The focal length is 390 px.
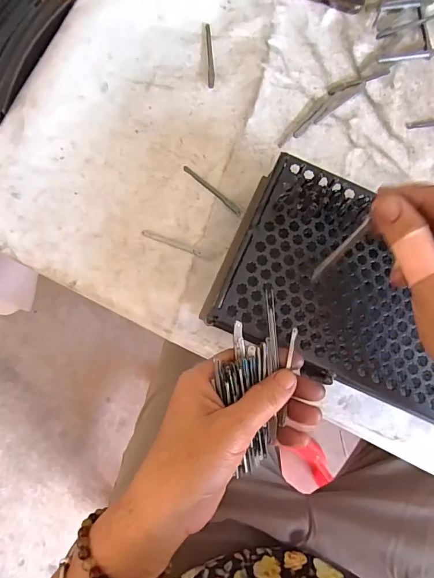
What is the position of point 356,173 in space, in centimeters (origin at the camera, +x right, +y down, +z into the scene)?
(13.5, -11.1, 37.7)

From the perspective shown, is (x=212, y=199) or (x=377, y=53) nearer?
(x=212, y=199)

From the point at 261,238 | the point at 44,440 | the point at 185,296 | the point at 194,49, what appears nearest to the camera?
the point at 261,238

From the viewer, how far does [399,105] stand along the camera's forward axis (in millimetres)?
393

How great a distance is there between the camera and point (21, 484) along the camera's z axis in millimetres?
870

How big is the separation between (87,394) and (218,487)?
73.4cm

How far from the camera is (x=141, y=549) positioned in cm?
20.9

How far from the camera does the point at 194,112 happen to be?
1.212ft

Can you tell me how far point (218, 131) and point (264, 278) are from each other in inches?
6.43

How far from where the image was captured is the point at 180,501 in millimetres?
214

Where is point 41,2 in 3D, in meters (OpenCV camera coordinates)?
(-0.168, -0.274, 0.375)

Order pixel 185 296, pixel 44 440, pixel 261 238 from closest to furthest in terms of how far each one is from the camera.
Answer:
pixel 261 238 < pixel 185 296 < pixel 44 440

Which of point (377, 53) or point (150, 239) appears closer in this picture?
point (150, 239)

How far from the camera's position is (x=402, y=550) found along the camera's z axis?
37.8 cm

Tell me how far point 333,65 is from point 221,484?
1.286 ft

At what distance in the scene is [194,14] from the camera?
385 millimetres

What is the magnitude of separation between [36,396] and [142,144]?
74.5 cm

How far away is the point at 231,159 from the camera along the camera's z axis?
0.361 m

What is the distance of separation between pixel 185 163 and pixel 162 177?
25 millimetres

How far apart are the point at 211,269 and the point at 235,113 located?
0.151m

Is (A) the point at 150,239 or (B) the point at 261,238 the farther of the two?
(A) the point at 150,239

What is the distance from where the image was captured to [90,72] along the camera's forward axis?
1.196 feet

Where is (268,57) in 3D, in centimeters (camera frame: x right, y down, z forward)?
(5.0, -22.5, 38.0)
